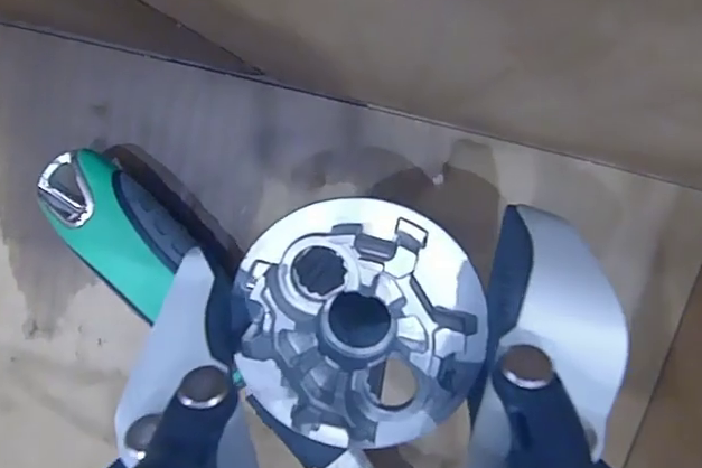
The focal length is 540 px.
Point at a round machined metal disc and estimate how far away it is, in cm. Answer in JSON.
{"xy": [359, 309], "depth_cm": 11.4}
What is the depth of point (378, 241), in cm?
10.9
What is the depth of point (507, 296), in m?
0.10
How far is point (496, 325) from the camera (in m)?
0.10
